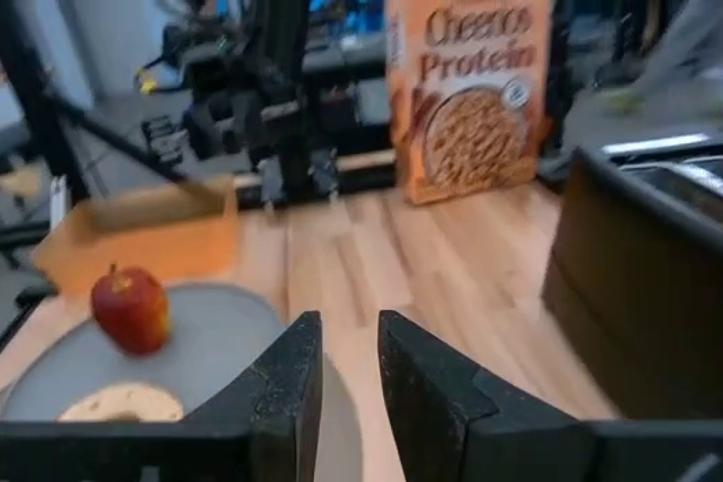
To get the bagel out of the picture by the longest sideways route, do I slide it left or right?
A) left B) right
B
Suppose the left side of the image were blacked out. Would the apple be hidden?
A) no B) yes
B
